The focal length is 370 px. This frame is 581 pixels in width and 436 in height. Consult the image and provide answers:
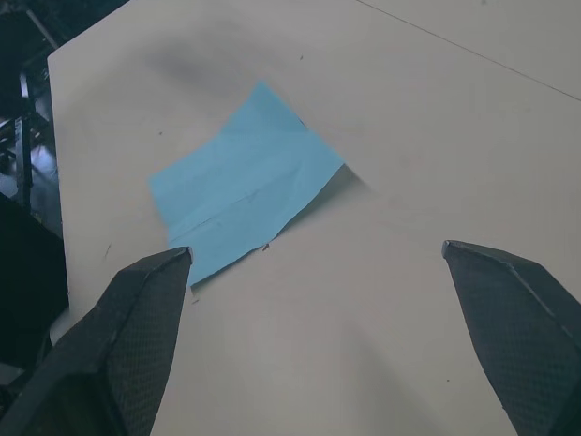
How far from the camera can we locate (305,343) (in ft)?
0.674

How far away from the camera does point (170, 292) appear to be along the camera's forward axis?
0.082 metres

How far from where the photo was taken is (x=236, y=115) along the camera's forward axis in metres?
0.342

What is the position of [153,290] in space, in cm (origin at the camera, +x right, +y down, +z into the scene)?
(-2.7, 1.4, 7.3)

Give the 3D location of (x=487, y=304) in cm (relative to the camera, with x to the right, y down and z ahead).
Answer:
(4.3, 1.9, 8.0)

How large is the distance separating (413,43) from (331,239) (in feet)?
0.660

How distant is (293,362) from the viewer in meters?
0.201

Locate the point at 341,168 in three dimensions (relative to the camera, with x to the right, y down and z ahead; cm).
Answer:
(3.7, -3.6, 26.5)

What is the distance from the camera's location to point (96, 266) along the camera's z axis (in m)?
0.304

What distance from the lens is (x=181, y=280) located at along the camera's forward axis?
0.092 meters

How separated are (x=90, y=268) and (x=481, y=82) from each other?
1.126ft

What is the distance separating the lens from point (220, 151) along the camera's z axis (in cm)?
32.4

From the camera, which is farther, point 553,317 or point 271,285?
point 271,285

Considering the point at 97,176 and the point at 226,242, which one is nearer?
the point at 226,242

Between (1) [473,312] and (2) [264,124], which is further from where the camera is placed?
(2) [264,124]

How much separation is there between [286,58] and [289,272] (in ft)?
0.770

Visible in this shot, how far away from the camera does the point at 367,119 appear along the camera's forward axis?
0.931ft

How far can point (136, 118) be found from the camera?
0.408 meters

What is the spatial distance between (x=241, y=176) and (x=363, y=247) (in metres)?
0.121

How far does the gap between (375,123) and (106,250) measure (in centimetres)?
24.4

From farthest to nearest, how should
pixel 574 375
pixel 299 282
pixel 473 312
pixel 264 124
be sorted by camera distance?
pixel 264 124 → pixel 299 282 → pixel 473 312 → pixel 574 375

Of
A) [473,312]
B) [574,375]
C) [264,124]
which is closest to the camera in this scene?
[574,375]
